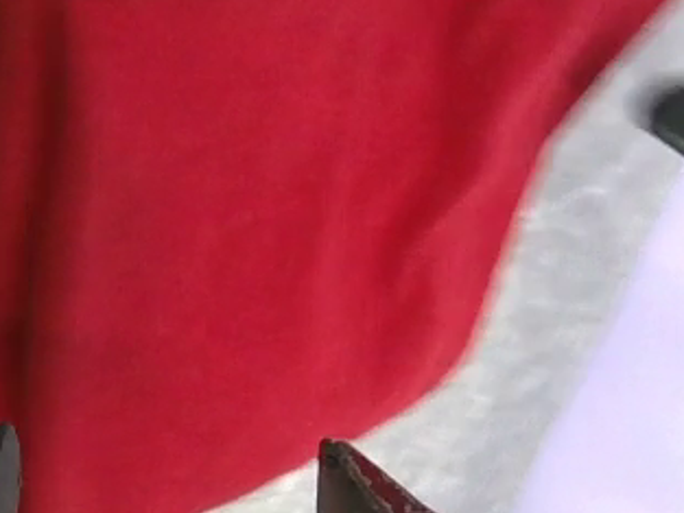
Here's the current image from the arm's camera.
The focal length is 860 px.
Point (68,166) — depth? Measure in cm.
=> roughly 17.7cm
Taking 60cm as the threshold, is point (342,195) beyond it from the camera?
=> no
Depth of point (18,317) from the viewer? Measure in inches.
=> roughly 7.3in
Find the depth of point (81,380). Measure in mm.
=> roughly 198mm
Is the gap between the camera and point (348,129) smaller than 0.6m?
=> yes
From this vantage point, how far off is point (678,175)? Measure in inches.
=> roughly 29.0in
